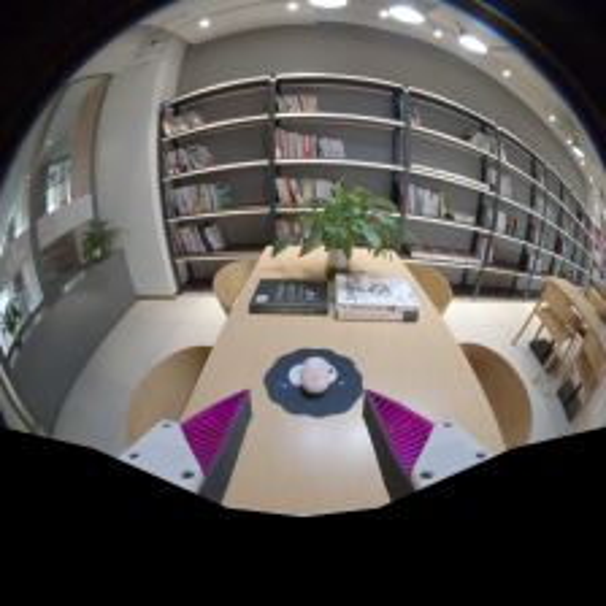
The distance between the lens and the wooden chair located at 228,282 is 107.4 centimeters.
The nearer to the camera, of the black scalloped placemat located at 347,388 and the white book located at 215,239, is the black scalloped placemat.
